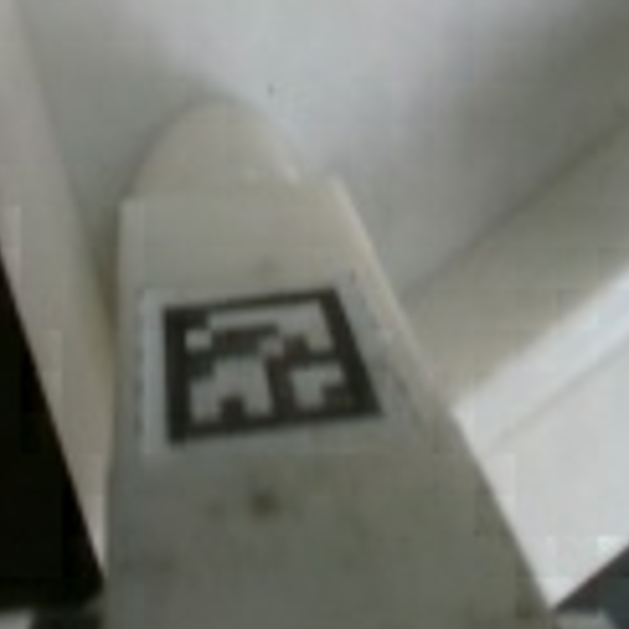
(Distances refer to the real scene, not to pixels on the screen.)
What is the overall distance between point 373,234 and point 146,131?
42 mm

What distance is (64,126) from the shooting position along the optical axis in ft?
0.427

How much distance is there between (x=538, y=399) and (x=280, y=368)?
0.204ft

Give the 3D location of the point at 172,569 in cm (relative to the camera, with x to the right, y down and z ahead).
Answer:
(-1.1, 1.1, 6.4)

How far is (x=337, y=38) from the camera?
0.139 m

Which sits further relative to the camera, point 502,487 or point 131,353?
point 502,487

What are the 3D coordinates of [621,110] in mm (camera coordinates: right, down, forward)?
(55, -21, 153)

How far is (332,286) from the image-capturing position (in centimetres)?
9.2

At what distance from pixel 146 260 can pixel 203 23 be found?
4.3 cm

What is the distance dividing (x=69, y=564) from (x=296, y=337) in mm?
81

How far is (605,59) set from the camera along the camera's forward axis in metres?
0.151

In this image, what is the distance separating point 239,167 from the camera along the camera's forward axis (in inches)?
5.07

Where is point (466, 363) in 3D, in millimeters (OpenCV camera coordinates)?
(24, 4, 133)

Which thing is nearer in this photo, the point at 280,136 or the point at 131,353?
the point at 131,353

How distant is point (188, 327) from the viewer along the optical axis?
0.087 m

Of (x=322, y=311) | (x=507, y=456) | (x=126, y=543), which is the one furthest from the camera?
(x=507, y=456)

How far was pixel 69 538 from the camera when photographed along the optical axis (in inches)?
5.83

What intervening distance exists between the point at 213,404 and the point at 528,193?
90 mm

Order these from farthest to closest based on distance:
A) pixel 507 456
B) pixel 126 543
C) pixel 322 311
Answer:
pixel 507 456 > pixel 322 311 > pixel 126 543

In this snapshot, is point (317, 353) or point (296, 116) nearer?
point (317, 353)

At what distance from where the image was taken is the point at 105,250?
0.447ft

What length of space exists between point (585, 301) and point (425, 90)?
33mm

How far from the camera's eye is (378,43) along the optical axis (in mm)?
141
